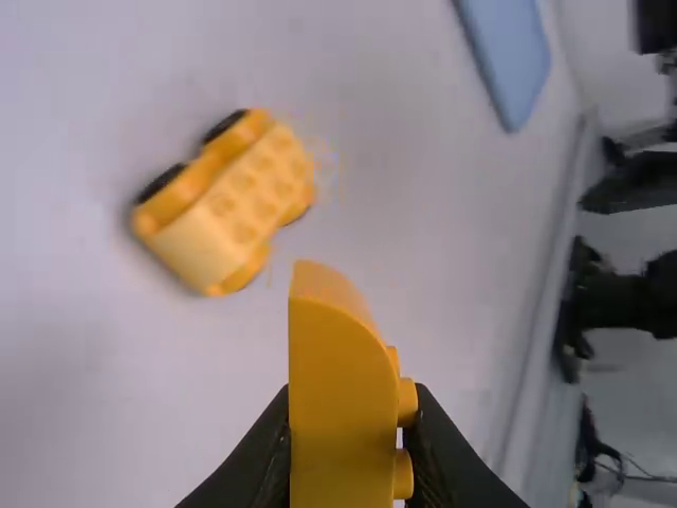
Q: What's the z-distance of the point at <481, 162> from the camera? A rough figure will do.
A: ~46 centimeters
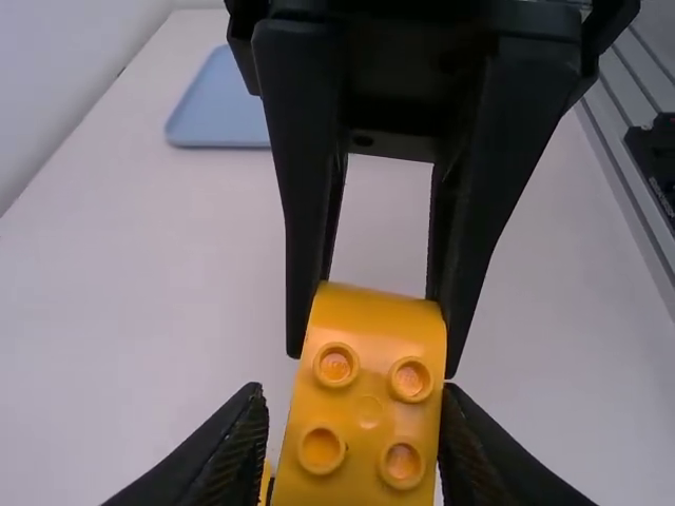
Q: What's the z-distance of the point at <426, 382> from the camera? A rough figure will do.
A: ~9 centimeters
